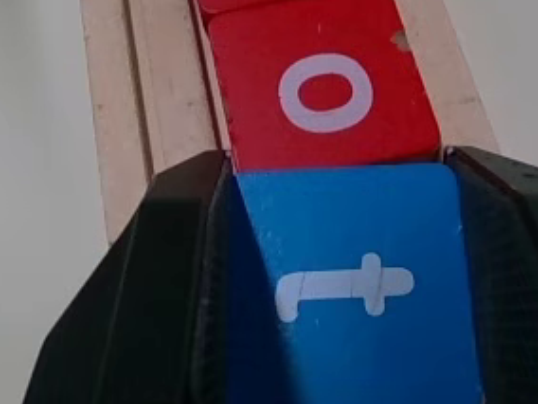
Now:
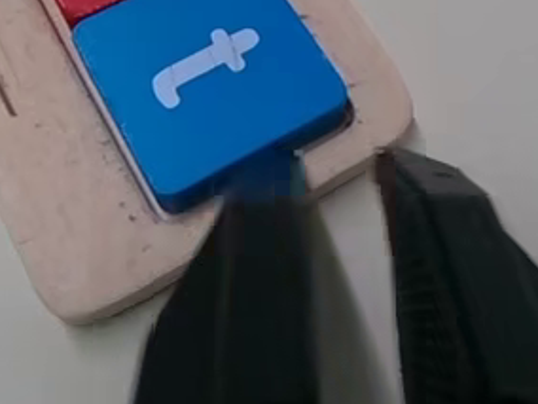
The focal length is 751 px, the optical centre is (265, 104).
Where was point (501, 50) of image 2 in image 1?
out of view
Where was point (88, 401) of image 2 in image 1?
out of view
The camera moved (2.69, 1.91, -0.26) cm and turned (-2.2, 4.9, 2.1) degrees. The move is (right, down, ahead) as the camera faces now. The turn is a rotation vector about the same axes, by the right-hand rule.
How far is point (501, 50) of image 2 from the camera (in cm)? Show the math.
Match in image 1: out of view, so can't triangulate
Depth: about 12.2 cm
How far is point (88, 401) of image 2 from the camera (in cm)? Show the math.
Match in image 1: out of view, so can't triangulate
Depth: about 10.1 cm
